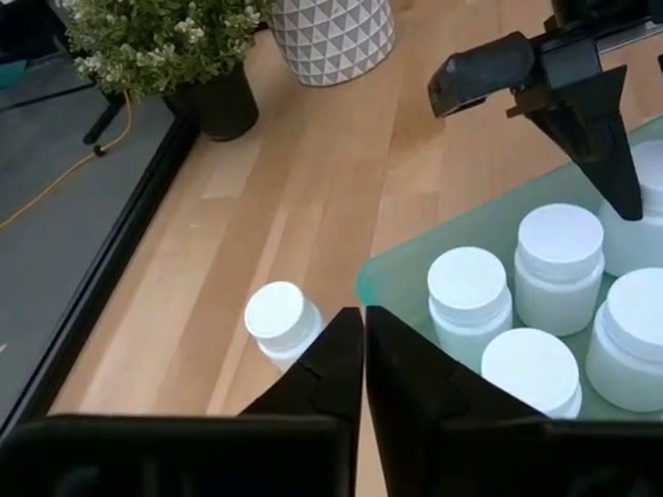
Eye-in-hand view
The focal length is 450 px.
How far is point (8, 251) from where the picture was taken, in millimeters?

It's 2130 mm away.

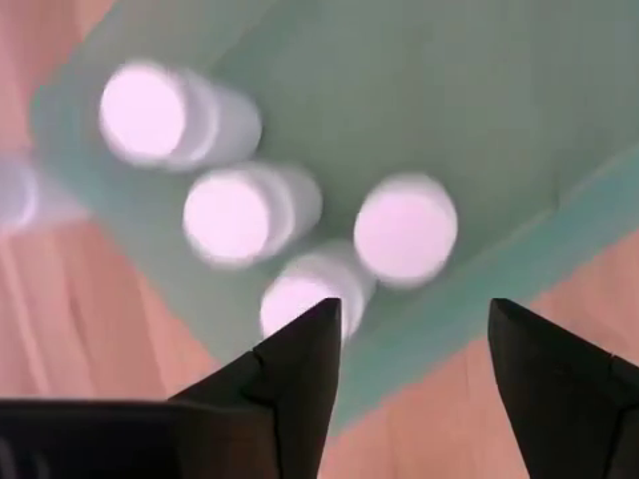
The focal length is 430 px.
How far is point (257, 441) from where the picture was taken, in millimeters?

It's 55 mm away.

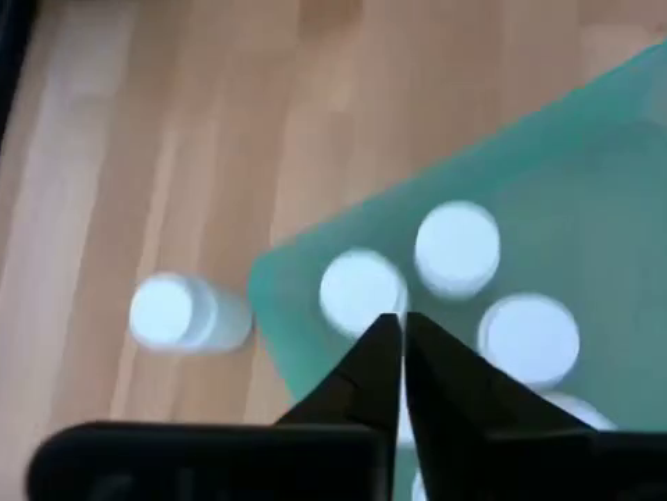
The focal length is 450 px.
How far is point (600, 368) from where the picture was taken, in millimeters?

It's 235 mm away.

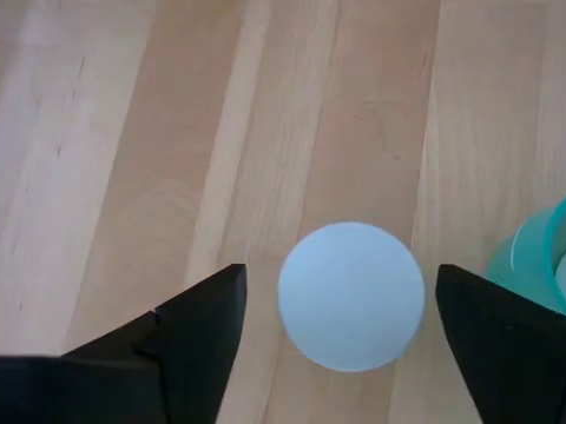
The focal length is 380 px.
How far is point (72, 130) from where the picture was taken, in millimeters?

It's 200 mm away.

